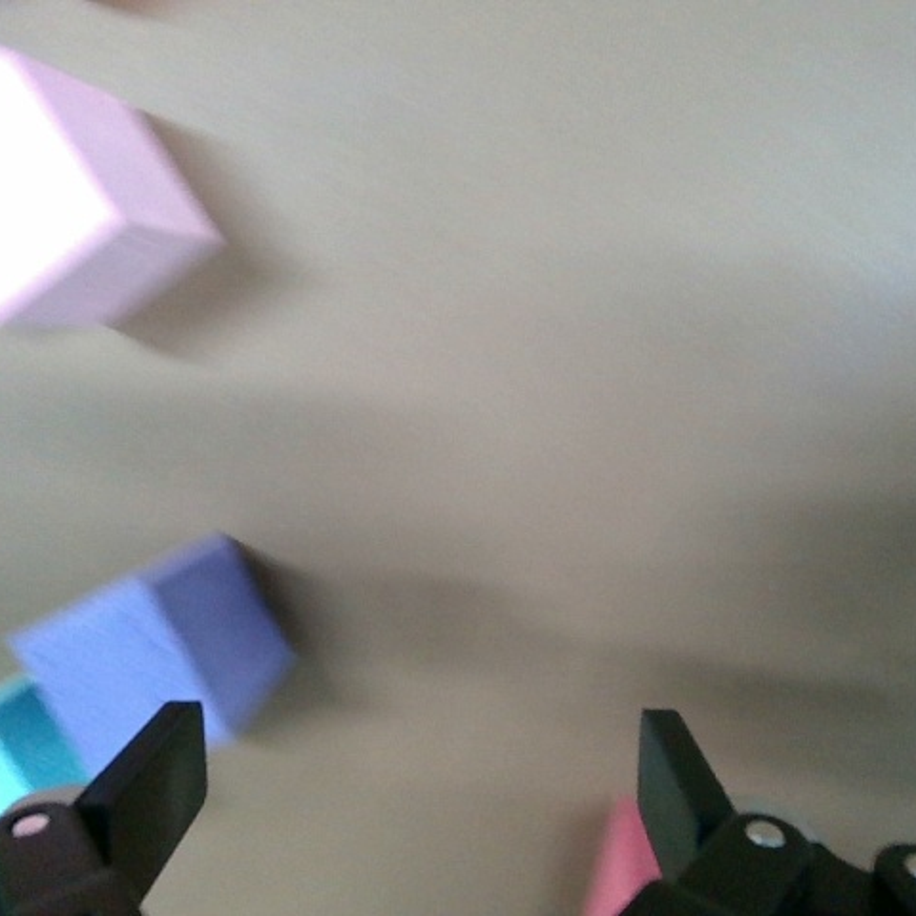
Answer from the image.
> The blue block seen at x=182, y=628 is the destination. Which way should the pink block seen at x=33, y=189 be pushed: left or right?
Right.
> In the image, should the blue block seen at x=182, y=628 move up or down to reach the pink block seen at x=33, y=189?
Up.
